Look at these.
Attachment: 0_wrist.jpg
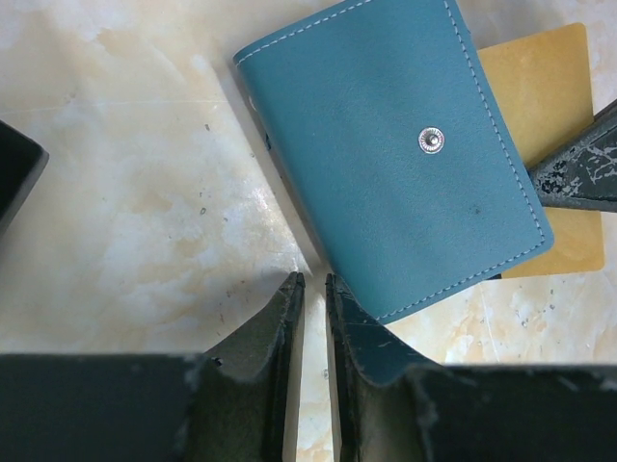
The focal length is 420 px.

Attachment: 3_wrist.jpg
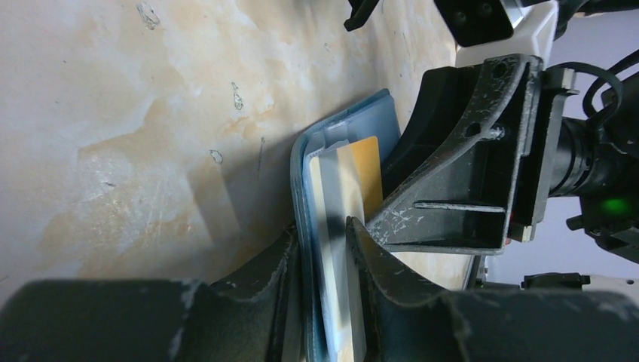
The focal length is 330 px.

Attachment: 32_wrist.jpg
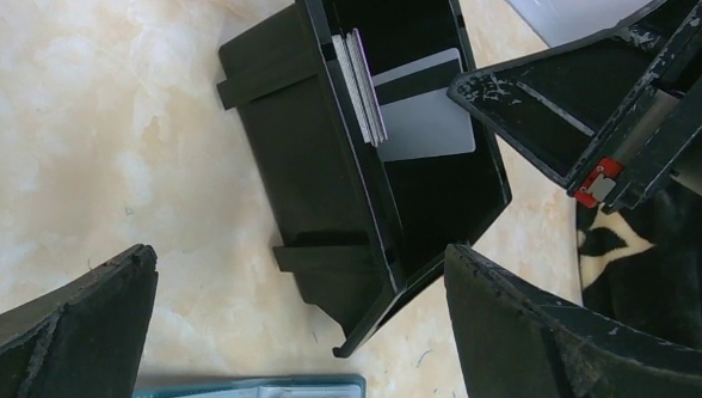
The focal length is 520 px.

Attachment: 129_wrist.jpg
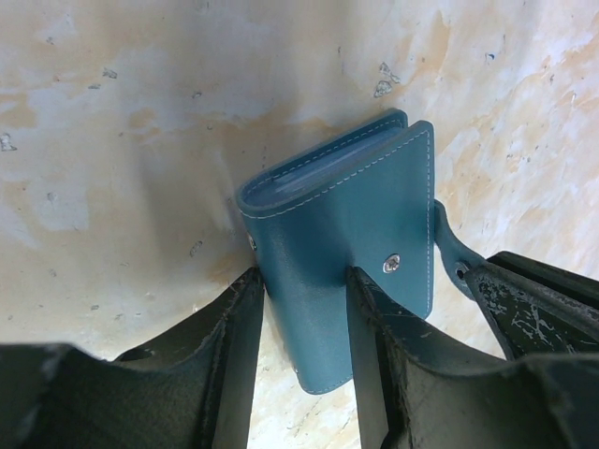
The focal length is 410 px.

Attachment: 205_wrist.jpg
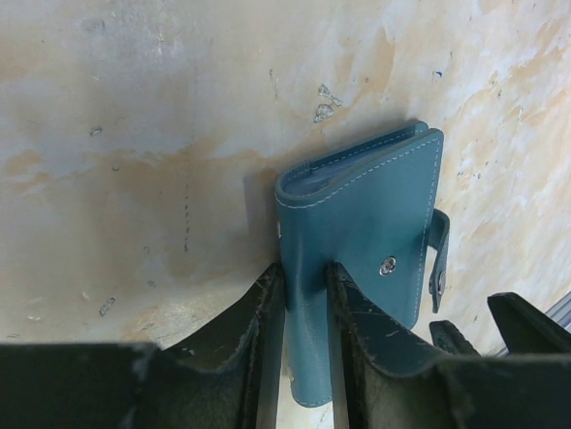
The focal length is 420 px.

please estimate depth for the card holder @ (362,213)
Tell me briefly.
About 0.142 m.
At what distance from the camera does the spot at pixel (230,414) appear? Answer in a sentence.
I'd estimate 0.072 m.
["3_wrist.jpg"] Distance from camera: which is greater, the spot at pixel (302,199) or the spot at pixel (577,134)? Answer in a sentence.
My answer is the spot at pixel (577,134).
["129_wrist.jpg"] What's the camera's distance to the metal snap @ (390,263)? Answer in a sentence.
The depth is 0.161 m.
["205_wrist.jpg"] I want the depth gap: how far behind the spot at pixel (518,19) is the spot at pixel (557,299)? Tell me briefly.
Around 0.281 m deeper.
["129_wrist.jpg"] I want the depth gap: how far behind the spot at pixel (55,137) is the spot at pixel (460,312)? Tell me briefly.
0.160 m farther.
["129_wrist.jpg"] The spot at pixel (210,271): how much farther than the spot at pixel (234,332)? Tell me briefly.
0.049 m more distance.
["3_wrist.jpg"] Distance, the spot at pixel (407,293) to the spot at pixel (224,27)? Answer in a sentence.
The distance is about 0.111 m.
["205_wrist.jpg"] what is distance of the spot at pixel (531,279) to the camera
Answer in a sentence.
It's roughly 0.359 m from the lens.
